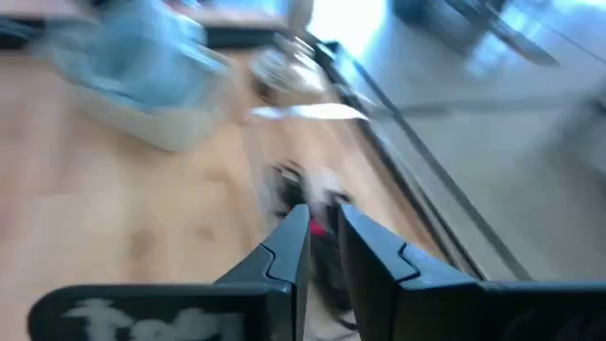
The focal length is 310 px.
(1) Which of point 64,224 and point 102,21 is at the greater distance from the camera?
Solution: point 102,21
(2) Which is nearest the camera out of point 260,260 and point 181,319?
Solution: point 181,319
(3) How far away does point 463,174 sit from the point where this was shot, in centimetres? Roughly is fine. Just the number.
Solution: 184
